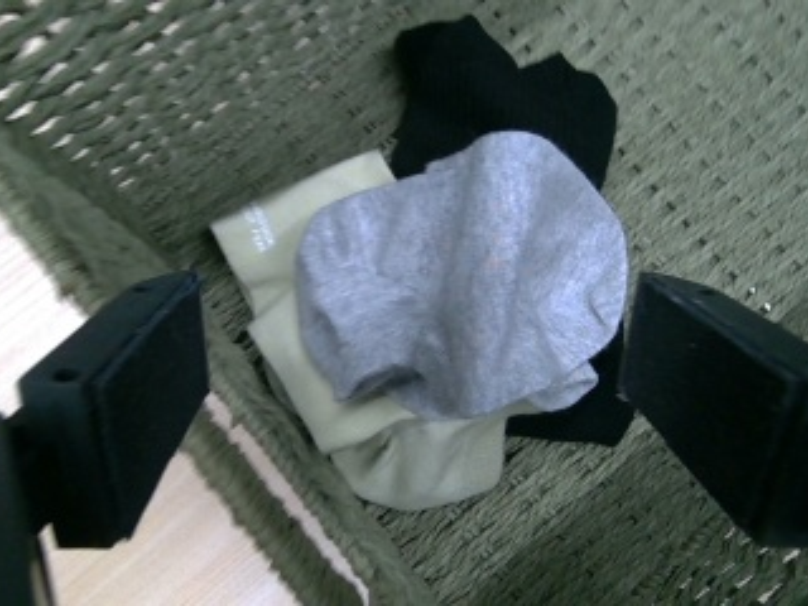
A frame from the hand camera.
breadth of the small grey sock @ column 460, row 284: 11.1 cm.
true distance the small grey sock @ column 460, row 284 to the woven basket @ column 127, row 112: 12.6 cm.
